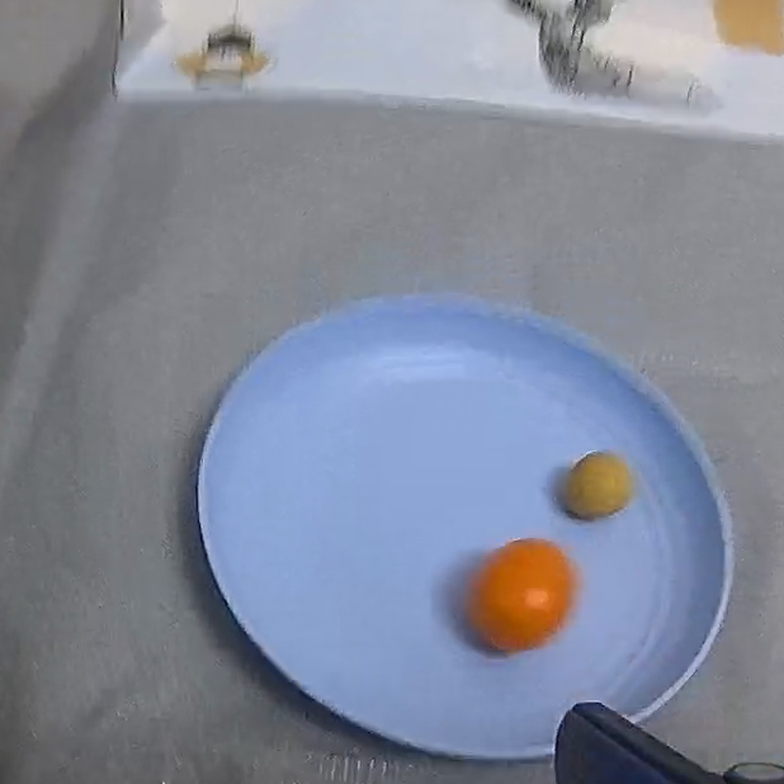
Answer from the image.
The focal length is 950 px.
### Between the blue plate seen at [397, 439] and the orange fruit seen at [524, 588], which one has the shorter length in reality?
the orange fruit

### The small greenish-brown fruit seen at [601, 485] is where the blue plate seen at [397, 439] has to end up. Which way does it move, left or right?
right

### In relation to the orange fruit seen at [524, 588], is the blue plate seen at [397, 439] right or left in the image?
left

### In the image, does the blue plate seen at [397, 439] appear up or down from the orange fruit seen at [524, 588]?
up

